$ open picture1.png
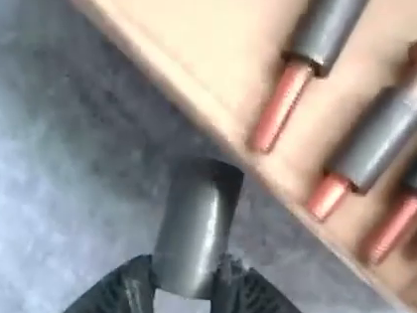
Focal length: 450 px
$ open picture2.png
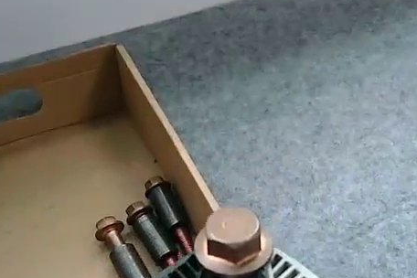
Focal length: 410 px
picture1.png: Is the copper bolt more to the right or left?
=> Right.
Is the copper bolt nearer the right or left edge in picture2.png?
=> Left.
